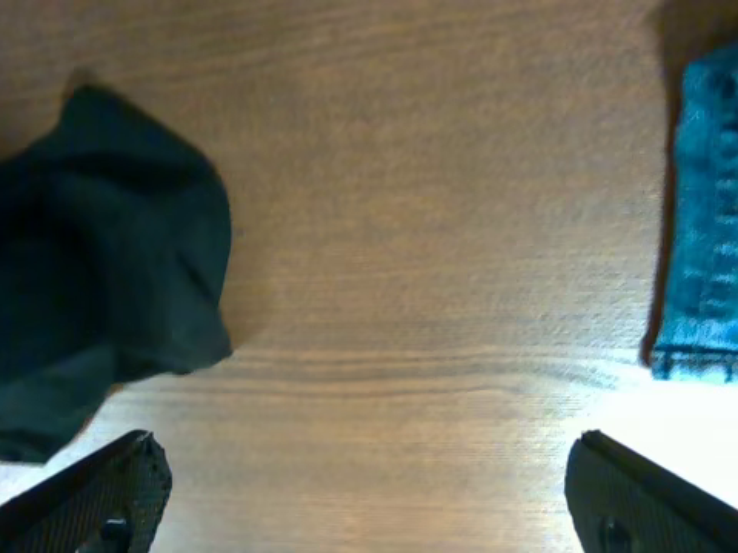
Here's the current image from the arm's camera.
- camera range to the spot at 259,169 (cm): 25.0
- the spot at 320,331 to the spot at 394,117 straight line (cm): 11.5
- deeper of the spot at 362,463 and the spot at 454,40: spot at 362,463
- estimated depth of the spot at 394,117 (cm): 23.3
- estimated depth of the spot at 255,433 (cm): 29.1
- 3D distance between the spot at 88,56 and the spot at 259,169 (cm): 10.5
